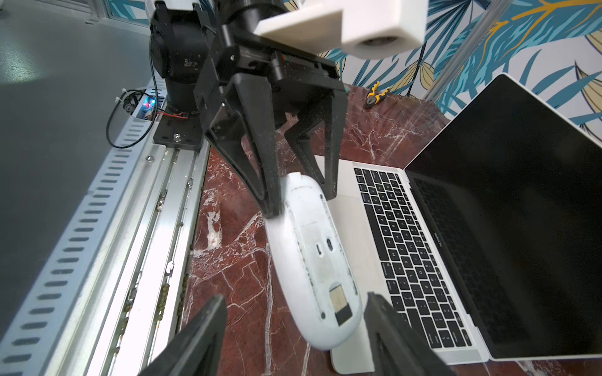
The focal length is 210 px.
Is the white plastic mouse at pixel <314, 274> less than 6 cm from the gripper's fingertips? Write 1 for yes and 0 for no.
1
